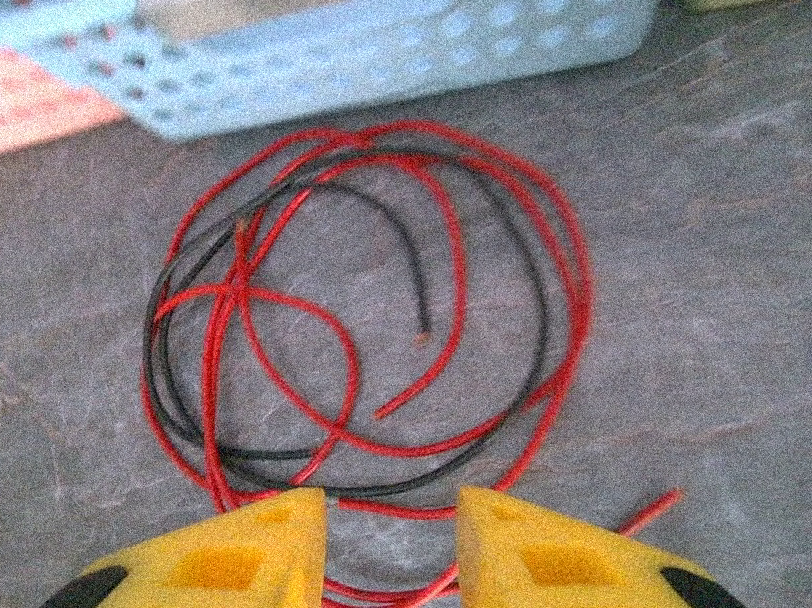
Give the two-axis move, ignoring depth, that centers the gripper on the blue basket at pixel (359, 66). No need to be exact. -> Left by 0.01 m, up by 0.07 m
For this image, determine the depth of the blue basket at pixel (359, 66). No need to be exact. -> 0.17 m
